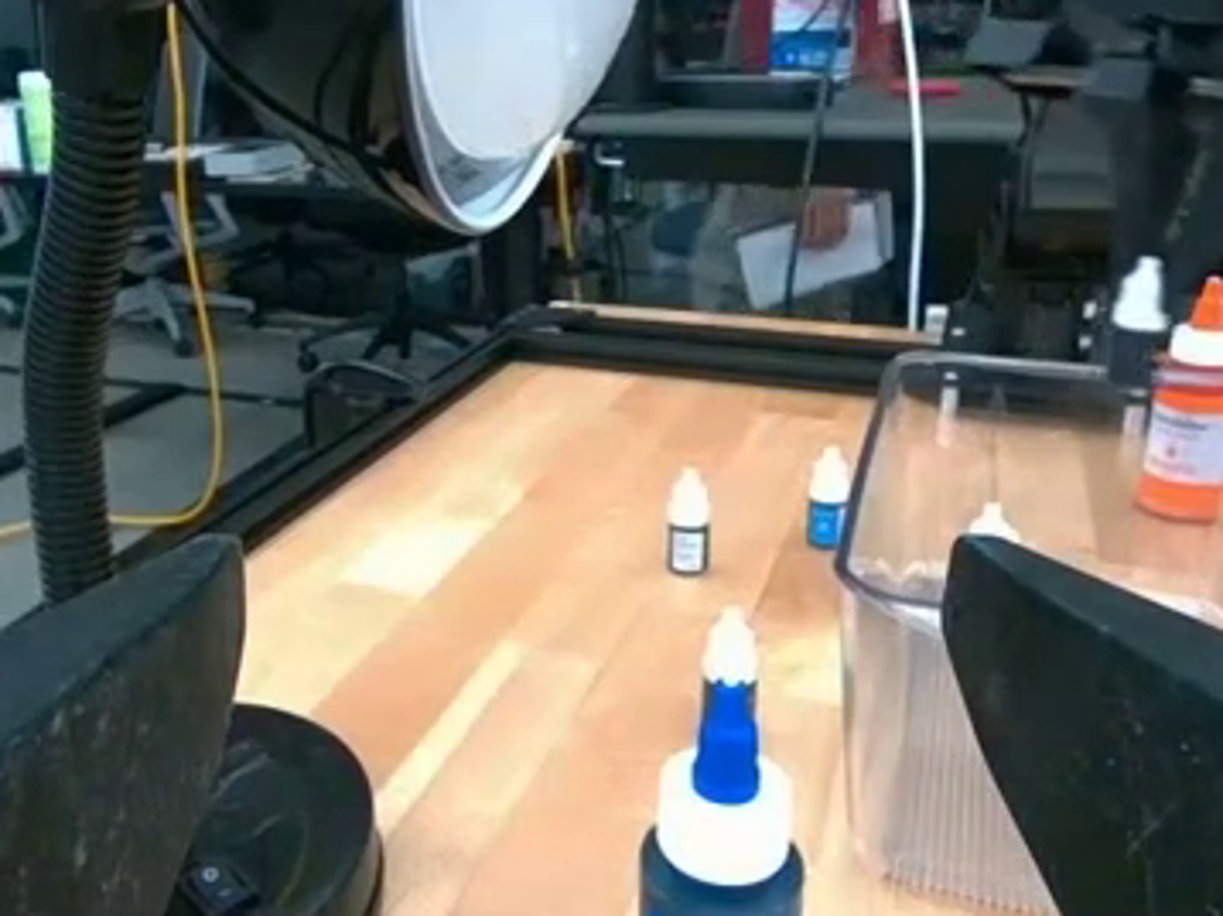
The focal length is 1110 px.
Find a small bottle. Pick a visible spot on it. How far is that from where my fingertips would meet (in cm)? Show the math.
Where the fingertips would meet: at (607, 585), depth ≈ 11.0 cm
Small bottle: at (719, 856), depth ≈ 21.5 cm
Forward = object depth - fingertip depth = 21.5 - 11.0 = 10.5 cm
Right of the fingertips ≈ 3.2 cm
Down from the fingertips ≈ 7.1 cm
Total distance = √(forward² + right² + down²) = √(10.5² + 3.2² + 7.1²) = 13.1 cm
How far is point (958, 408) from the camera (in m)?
0.48
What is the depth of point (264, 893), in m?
0.29
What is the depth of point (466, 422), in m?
0.71
